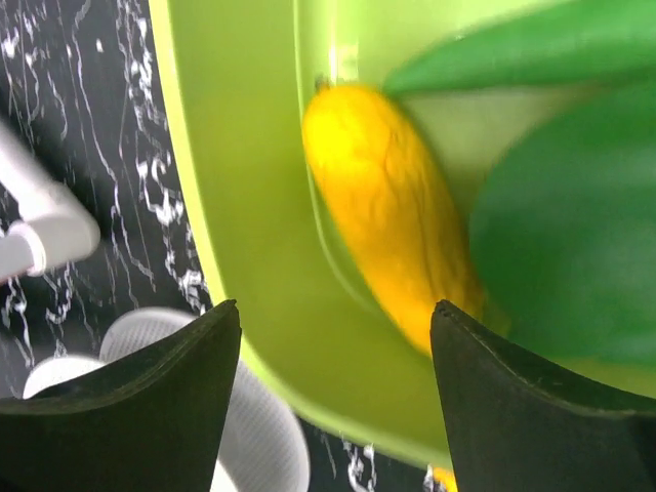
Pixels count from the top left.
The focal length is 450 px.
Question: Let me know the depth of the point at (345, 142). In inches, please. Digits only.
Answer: 6.6

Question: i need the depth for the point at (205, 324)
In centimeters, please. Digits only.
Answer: 11.7

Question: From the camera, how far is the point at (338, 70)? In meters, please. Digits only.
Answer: 0.198

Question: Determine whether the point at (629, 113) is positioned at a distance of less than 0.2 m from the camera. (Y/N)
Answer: Y

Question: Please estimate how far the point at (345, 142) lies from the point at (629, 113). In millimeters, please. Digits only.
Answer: 90

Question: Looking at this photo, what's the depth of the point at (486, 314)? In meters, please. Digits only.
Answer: 0.171

